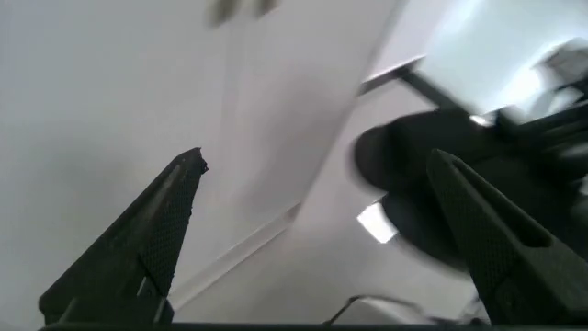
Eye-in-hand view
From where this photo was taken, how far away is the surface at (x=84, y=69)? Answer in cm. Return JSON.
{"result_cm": 16.5}

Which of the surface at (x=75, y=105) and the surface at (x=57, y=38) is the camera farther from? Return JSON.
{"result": "surface at (x=75, y=105)"}

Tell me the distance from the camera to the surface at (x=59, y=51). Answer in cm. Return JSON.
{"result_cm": 15.2}

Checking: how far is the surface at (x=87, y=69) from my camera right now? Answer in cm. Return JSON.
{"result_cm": 16.6}

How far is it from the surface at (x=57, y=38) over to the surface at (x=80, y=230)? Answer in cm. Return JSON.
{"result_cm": 14.1}

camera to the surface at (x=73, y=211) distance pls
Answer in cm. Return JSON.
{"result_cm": 20.9}

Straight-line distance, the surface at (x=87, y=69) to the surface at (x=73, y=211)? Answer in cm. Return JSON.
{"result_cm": 10.4}

